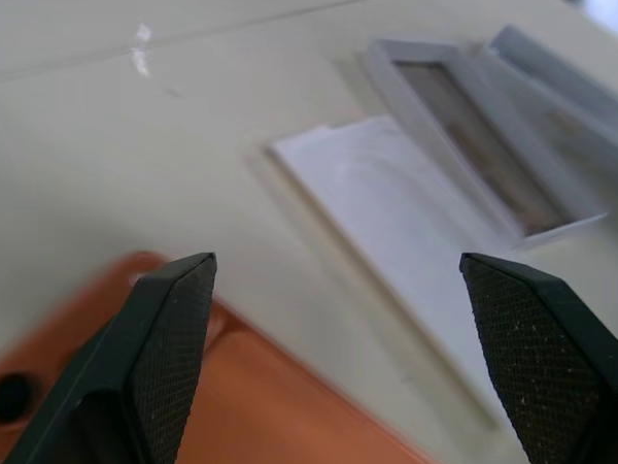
Estimate how far from the lens pixel column 374, row 43 is. [meters] Pixel column 374, row 43 sits 0.324 meters from the camera.
Estimate how far from the lens pixel column 550, row 243 is. [meters] Pixel column 550, row 243 sits 0.255 meters from the camera.
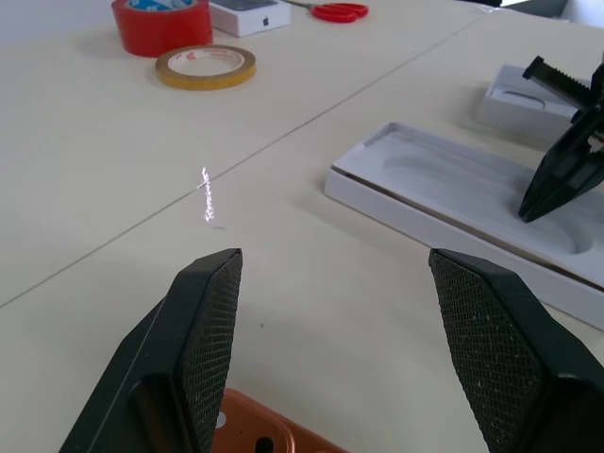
Estimate how far from the lens pixel column 484, row 361 is. [meters] Pixel column 484, row 361 sits 0.073 meters from the camera.
Estimate how far from the lens pixel column 514, row 308 is. [meters] Pixel column 514, row 308 sits 0.068 meters from the camera.
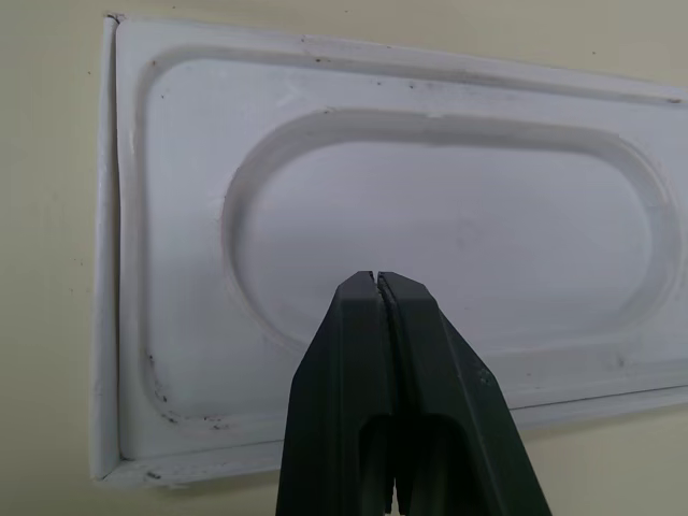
Estimate how far from the lens pixel column 159, row 261 is. [meters] Pixel column 159, row 261 sits 0.091 meters from the camera.
Estimate how far from the lens pixel column 181, row 441 is. [meters] Pixel column 181, row 441 sits 0.085 meters from the camera.
